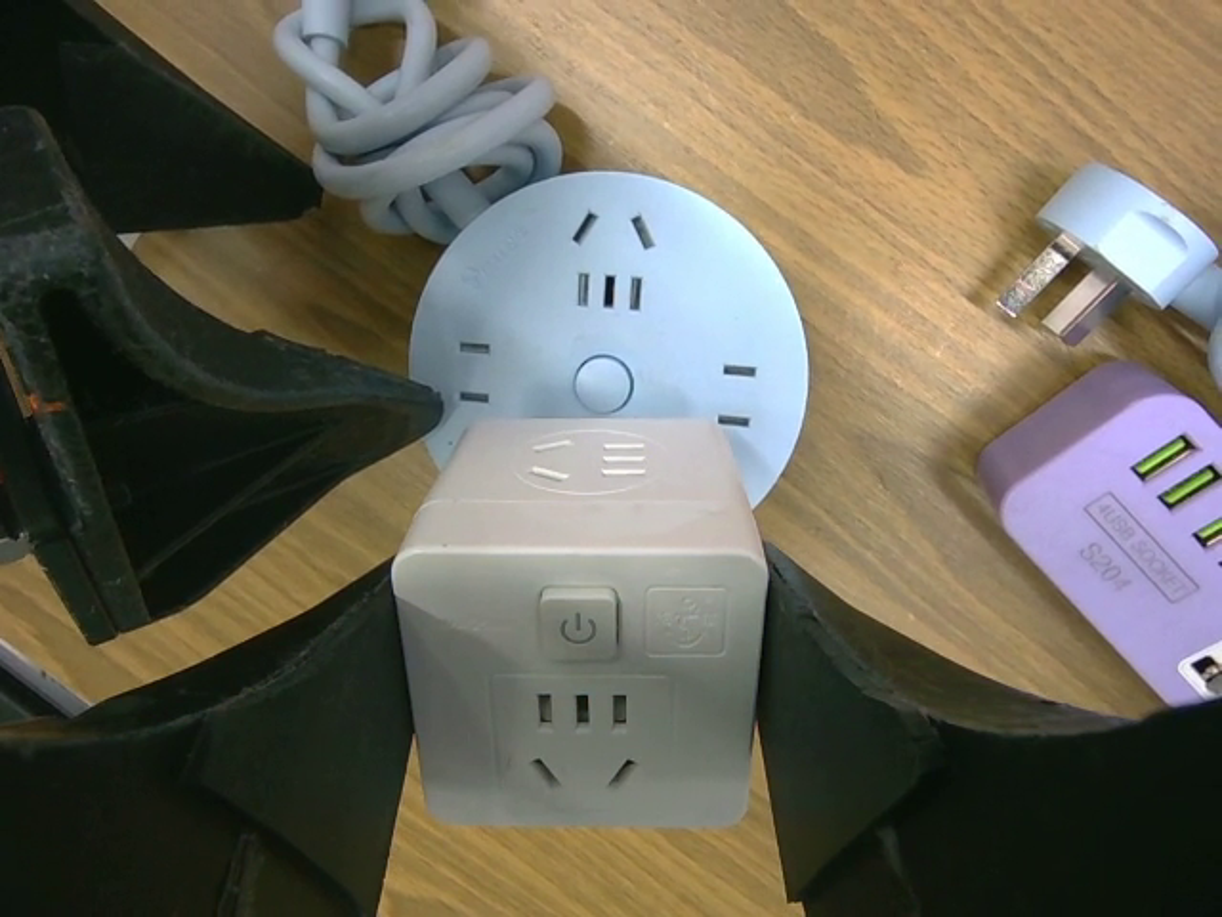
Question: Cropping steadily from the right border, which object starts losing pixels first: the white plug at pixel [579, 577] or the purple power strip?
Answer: the purple power strip

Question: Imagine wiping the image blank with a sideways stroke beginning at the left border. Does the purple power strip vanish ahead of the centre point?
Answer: no

